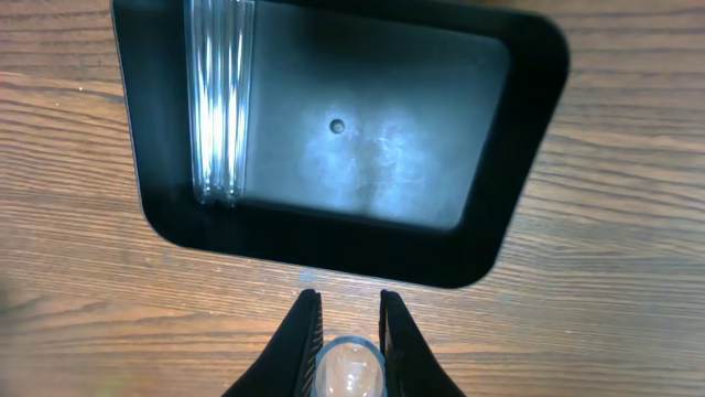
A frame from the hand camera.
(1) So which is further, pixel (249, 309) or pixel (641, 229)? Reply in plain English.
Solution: I think pixel (249, 309).
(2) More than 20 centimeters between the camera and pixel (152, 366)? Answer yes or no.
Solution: Yes.
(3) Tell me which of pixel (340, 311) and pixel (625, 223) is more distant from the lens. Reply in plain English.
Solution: Pixel (340, 311) lies farther out.
